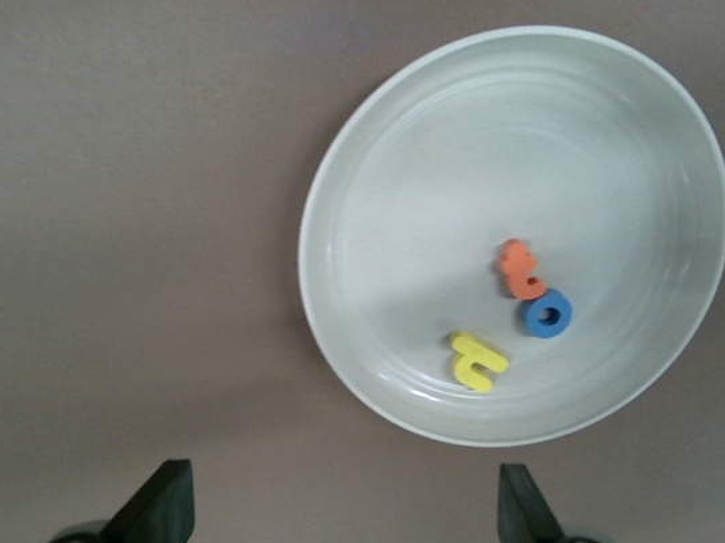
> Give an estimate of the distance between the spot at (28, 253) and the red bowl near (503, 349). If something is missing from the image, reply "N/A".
N/A
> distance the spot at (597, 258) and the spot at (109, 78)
~241 mm.
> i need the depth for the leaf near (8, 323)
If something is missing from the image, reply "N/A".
N/A
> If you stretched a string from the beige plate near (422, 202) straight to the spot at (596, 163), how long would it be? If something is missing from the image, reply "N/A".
~84 mm.
